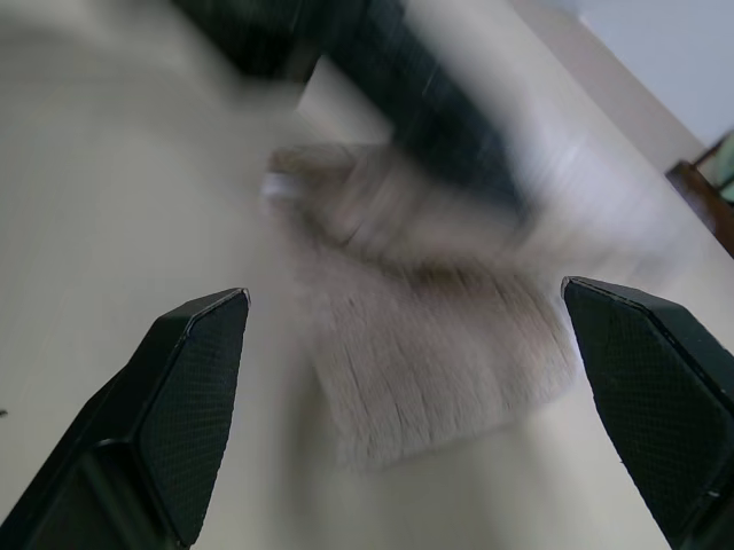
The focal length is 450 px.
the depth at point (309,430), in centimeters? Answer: 15.7
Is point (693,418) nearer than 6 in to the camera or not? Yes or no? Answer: Yes.
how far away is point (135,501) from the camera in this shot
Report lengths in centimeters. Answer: 6.0
